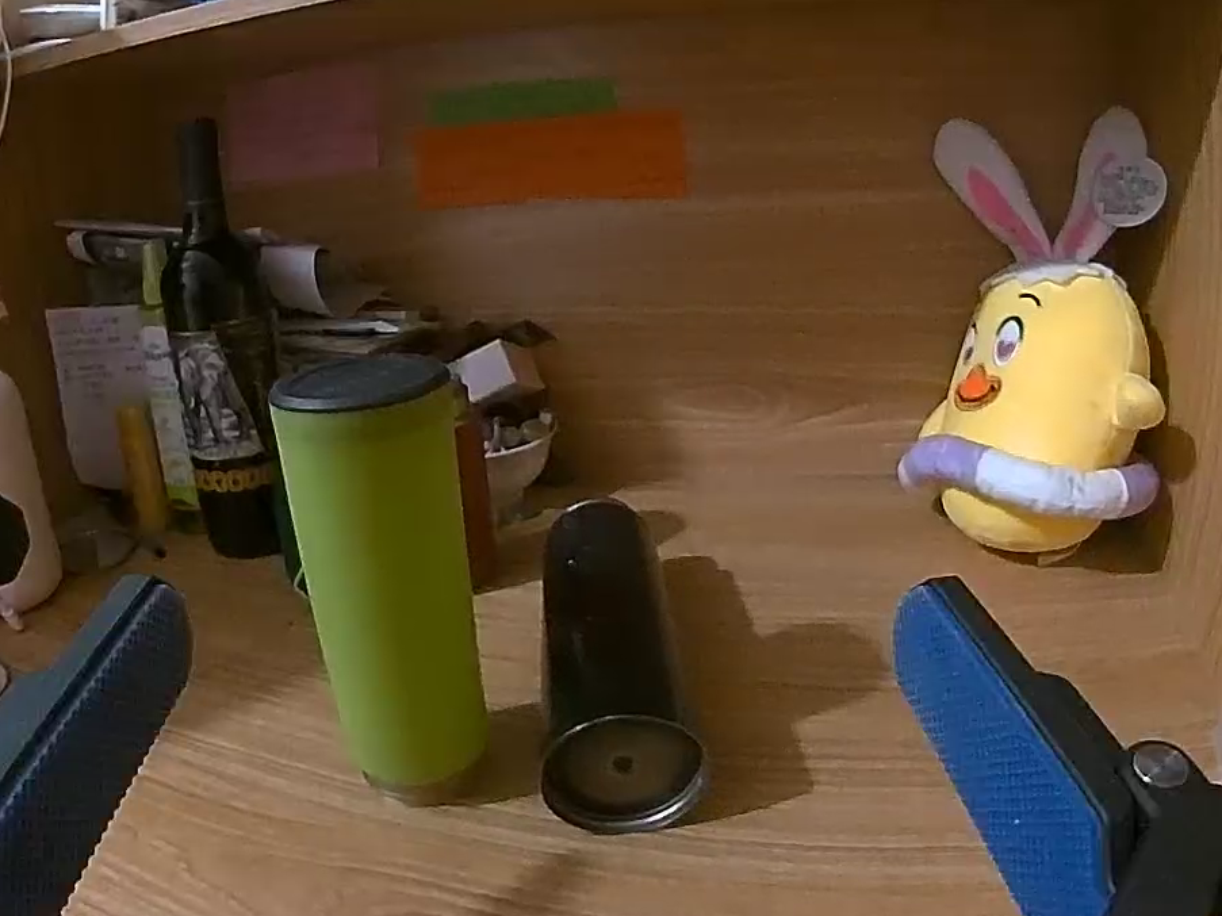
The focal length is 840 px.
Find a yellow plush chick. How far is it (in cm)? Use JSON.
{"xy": [1054, 384], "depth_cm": 39.4}
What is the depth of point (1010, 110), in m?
0.490
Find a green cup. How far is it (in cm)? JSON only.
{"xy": [363, 426], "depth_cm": 26.4}
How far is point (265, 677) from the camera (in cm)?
40.5
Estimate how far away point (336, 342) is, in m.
0.565
